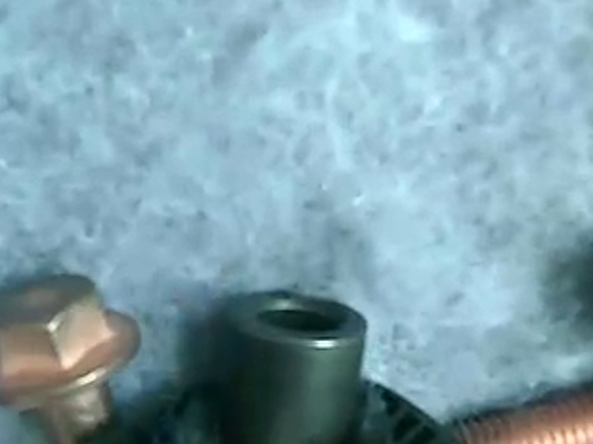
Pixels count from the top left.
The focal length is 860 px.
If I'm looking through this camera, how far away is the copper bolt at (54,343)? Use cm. 10.0 centimetres
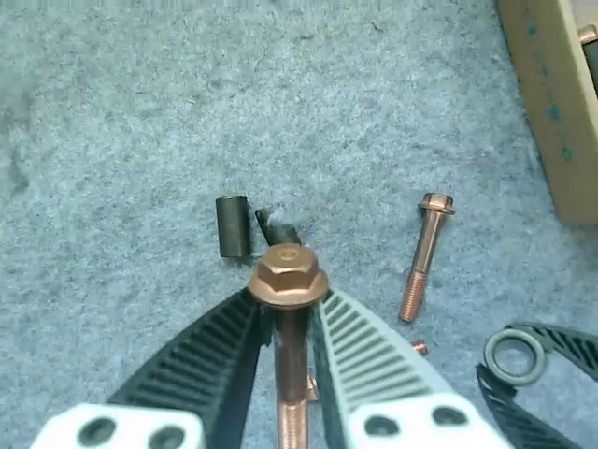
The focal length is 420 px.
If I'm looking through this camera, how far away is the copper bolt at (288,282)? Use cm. 11.1 centimetres
